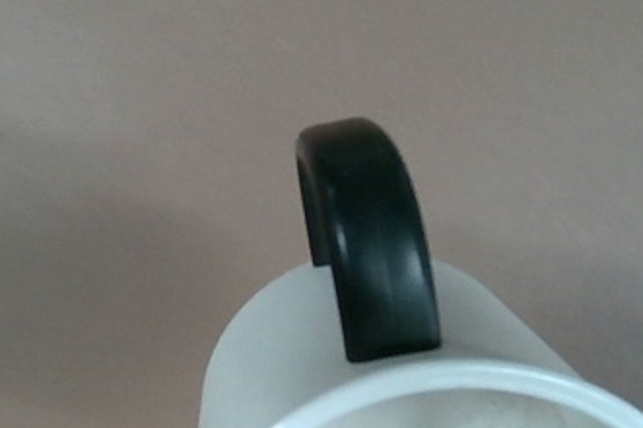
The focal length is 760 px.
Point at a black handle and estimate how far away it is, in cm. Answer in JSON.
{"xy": [362, 214], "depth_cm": 12.2}
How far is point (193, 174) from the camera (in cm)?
38.1
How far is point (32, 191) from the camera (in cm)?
38.6
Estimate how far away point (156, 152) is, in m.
0.381
